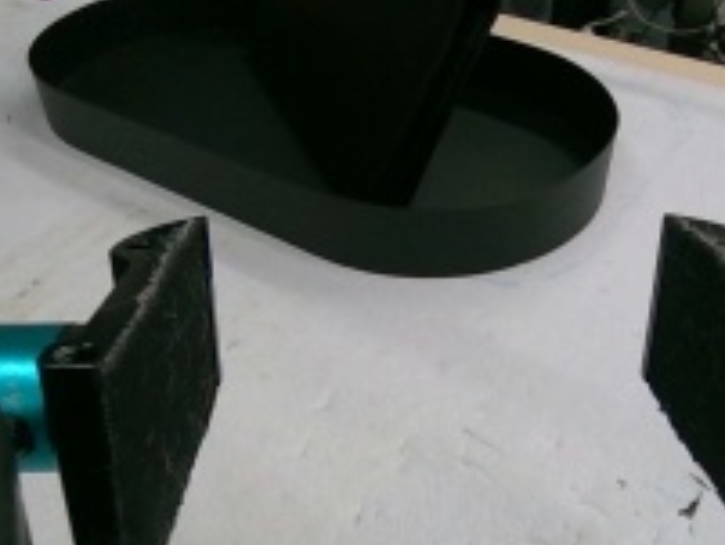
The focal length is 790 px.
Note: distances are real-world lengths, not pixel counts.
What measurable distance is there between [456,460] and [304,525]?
0.152ft

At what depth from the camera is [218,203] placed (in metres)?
0.32

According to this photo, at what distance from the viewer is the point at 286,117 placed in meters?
0.38

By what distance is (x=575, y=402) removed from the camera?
23.4 cm

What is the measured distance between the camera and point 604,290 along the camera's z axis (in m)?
0.28

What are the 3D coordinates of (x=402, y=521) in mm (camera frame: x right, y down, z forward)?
(11, 66, 204)

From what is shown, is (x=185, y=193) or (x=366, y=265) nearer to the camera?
(x=366, y=265)

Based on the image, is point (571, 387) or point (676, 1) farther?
point (676, 1)

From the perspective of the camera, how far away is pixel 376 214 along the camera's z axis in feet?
0.89

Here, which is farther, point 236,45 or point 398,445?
point 236,45

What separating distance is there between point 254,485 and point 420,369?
65 millimetres

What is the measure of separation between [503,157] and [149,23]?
0.755 ft

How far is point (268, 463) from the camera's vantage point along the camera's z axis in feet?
0.72

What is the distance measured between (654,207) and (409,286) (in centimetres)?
11.1

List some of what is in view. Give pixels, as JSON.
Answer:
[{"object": "tray", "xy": [510, 189]}]

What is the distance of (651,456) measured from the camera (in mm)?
217

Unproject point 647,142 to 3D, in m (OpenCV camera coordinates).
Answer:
(0.129, -0.059, 0.358)

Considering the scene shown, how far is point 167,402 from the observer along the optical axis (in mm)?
92
